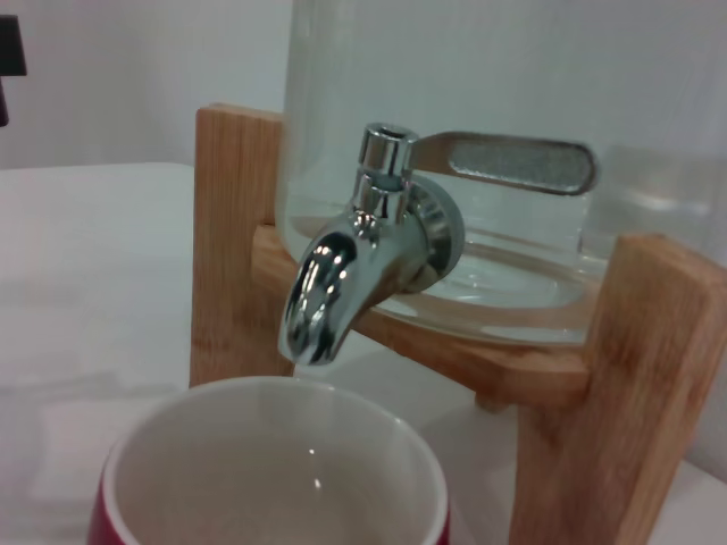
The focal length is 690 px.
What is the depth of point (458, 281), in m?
0.21
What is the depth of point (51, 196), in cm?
55.4
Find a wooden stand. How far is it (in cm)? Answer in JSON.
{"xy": [609, 409], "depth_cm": 19.5}
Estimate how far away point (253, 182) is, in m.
0.27
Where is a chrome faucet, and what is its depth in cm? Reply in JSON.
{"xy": [394, 241], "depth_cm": 17.3}
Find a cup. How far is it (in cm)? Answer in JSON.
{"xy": [256, 460], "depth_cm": 19.3}
